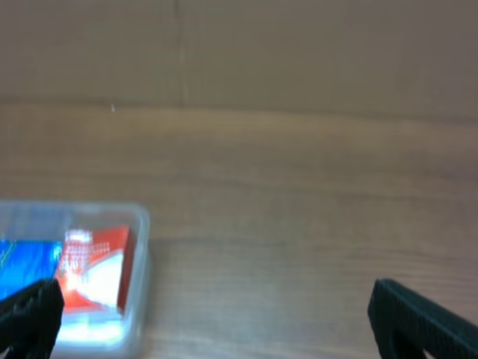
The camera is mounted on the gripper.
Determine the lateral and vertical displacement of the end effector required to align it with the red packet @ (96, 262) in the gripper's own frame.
You'd move 11.4 centimetres to the left and 13.5 centimetres down.
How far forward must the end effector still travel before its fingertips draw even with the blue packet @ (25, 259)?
21.9 centimetres.
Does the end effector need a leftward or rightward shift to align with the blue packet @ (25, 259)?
Should be left.
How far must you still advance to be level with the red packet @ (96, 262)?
I'd say 18.1 centimetres.
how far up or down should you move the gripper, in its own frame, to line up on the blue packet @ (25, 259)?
It's 16.4 centimetres down.
